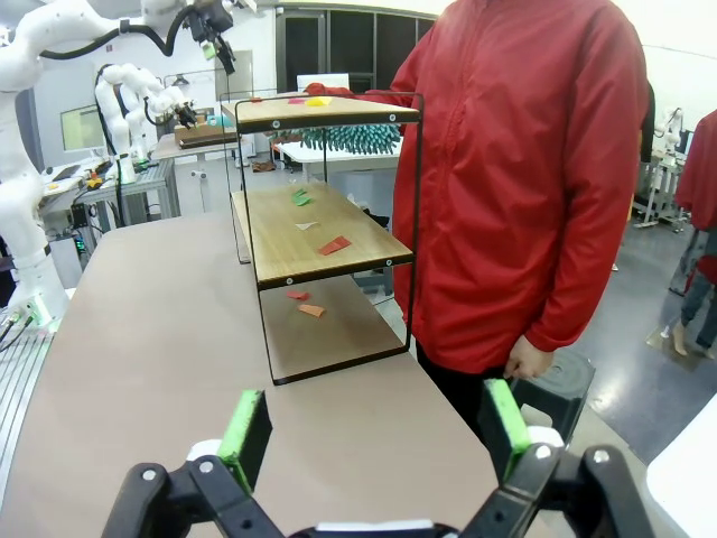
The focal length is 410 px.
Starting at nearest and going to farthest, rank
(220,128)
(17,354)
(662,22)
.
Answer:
(17,354)
(220,128)
(662,22)

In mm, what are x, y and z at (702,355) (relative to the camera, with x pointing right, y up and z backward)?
(1804, -406, -1536)

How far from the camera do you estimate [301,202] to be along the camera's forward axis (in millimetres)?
716

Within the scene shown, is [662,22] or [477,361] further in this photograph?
[662,22]

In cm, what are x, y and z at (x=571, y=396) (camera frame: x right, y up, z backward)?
(61.3, -33.9, -102.1)

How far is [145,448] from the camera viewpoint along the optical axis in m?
0.419

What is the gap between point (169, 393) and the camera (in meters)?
0.508

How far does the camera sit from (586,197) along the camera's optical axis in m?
0.458

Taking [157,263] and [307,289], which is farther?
[157,263]

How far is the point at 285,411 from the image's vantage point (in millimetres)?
490

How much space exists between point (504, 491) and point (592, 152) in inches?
19.09

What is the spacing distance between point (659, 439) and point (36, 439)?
1825 millimetres

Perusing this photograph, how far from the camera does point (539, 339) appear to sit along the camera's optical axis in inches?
21.93

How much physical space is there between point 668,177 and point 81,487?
15.349ft

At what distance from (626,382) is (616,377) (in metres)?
0.056

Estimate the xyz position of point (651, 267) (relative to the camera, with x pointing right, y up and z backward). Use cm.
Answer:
(214.9, 8.2, -242.7)

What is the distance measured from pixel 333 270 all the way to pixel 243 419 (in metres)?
0.372

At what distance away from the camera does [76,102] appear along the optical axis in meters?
4.650

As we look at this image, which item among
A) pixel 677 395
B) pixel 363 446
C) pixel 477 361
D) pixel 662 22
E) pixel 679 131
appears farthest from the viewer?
pixel 662 22

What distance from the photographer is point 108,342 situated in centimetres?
60.0

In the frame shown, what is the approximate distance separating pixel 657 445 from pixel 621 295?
1.197m

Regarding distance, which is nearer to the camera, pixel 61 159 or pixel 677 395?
pixel 677 395

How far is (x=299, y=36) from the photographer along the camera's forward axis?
589.1cm
